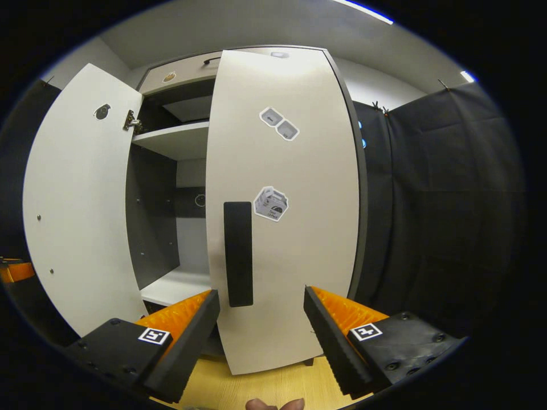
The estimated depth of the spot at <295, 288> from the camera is 0.287 m.
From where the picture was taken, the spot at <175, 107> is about 0.438 m away.
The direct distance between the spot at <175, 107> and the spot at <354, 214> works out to 0.592 m.
